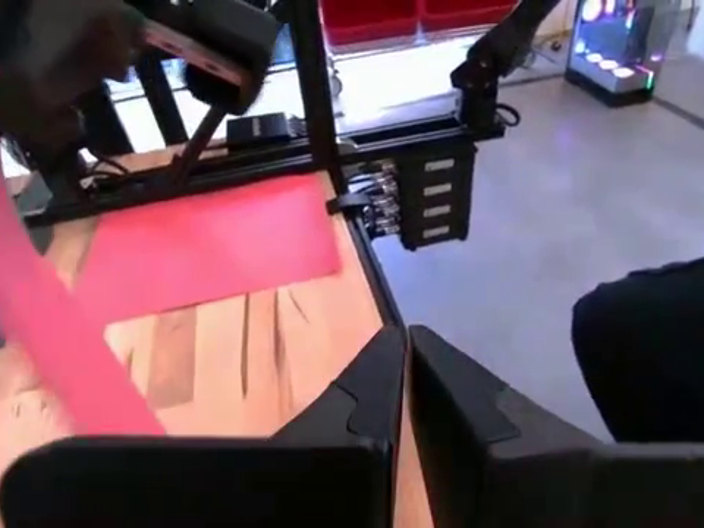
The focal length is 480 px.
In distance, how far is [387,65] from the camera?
2816mm

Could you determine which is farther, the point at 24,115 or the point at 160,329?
the point at 160,329

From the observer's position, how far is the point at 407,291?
1520 mm

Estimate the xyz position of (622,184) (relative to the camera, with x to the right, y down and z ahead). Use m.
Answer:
(1.074, -0.317, 1.853)

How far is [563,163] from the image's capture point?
2.015 meters

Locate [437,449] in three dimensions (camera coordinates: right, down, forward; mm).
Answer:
(15, 33, 83)

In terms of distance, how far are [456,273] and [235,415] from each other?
1.240 m

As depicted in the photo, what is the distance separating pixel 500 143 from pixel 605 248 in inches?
32.81

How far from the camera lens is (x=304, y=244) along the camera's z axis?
1.942 feet

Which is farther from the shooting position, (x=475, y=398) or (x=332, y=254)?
(x=332, y=254)

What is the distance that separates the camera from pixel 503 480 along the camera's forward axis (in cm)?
5.4

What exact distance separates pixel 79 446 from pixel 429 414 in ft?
0.215

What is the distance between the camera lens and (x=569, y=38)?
2536mm

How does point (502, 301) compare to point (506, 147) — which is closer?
point (502, 301)

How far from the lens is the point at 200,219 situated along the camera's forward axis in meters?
0.658

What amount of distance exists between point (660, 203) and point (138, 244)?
5.975ft

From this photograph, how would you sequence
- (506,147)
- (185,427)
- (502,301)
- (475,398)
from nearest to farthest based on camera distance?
(475,398) < (185,427) < (502,301) < (506,147)

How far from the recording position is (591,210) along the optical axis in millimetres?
1748

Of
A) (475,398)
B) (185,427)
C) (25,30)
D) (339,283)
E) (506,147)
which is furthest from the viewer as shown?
(506,147)

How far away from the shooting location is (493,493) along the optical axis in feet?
0.189

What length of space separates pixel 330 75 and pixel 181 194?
279 mm

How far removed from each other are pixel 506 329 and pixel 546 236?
474 mm

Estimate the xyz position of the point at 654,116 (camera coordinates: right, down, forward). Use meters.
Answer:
(1.479, -0.720, 2.274)
